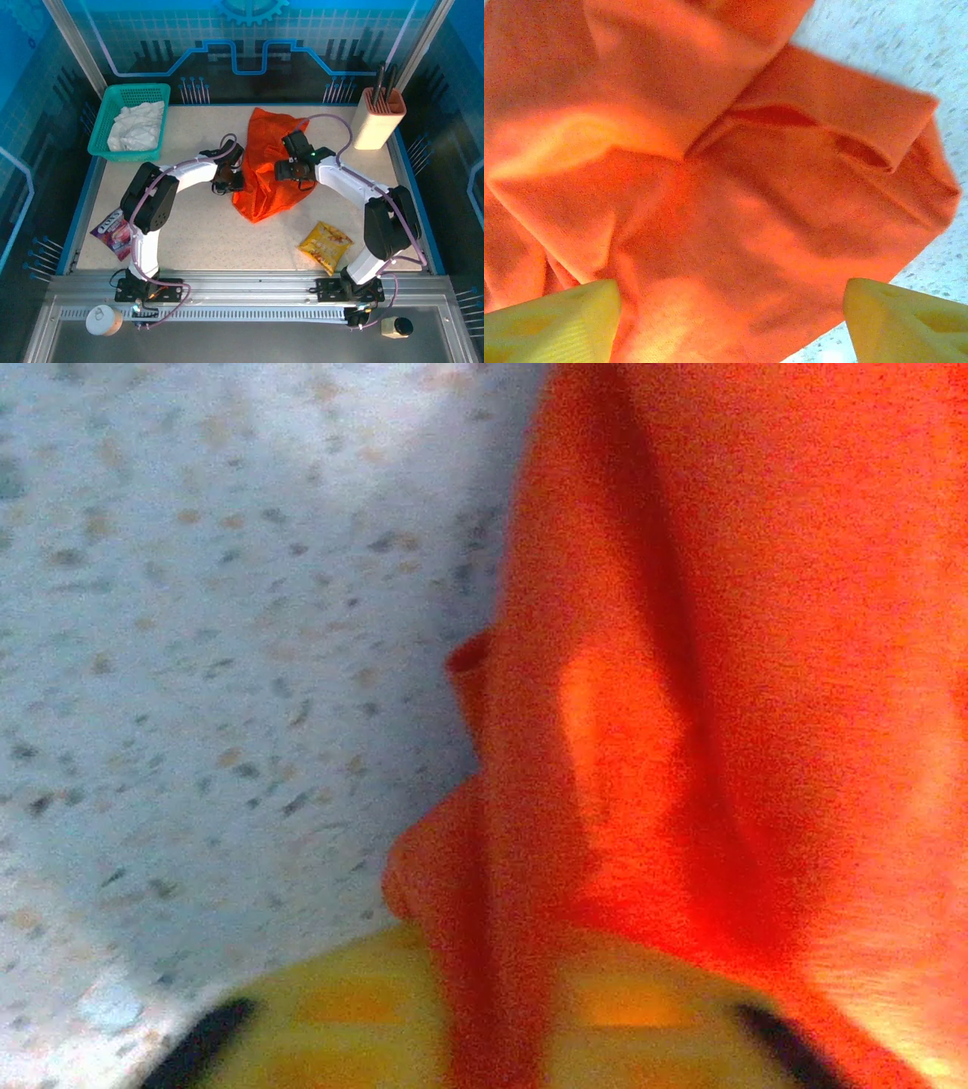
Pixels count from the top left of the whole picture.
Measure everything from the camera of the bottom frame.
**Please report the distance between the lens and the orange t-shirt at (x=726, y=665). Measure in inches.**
Looks like 3 inches.

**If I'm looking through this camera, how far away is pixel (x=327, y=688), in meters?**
Its depth is about 0.08 meters.

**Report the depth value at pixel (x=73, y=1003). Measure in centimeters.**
Close to 8 centimeters.

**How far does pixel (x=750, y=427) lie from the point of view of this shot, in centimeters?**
I'd estimate 7 centimeters.

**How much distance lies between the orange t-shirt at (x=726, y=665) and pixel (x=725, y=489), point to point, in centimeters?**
That's roughly 2 centimeters.

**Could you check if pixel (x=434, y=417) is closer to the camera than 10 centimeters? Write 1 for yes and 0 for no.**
1

